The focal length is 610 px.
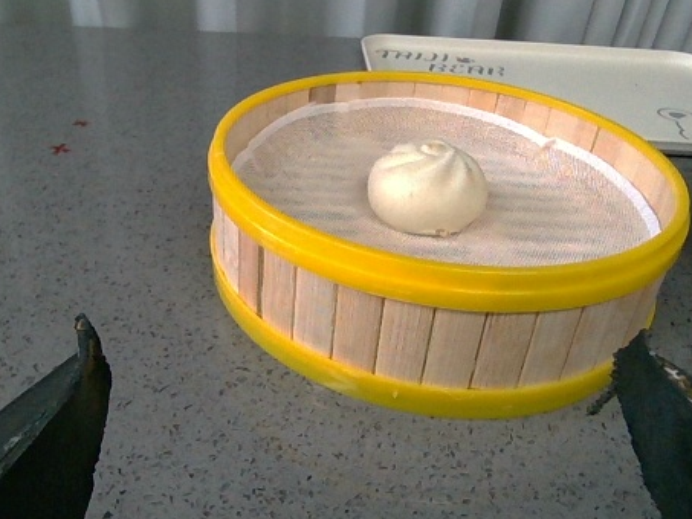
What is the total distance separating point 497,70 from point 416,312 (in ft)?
1.657

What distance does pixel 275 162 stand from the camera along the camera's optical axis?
0.338m

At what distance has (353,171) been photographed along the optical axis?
1.131ft

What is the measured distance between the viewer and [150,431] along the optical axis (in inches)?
8.64

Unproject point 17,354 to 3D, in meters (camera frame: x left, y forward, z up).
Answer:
(0.136, 0.244, -0.040)

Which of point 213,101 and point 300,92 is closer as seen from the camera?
point 300,92

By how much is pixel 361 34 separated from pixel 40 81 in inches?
14.44

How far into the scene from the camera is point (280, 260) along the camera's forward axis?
0.228 meters

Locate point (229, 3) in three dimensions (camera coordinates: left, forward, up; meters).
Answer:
(0.133, 0.682, 0.294)

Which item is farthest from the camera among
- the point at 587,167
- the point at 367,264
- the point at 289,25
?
the point at 289,25

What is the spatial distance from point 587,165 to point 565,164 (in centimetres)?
1.3

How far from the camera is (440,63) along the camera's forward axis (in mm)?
653

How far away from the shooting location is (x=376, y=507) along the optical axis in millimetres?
204

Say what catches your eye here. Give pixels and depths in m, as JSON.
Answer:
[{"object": "basket", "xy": [449, 322], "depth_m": 0.215}]

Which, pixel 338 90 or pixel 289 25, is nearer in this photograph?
pixel 338 90

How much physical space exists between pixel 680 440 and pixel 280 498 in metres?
0.144

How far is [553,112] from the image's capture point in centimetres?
36.0

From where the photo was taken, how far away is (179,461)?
0.688 feet
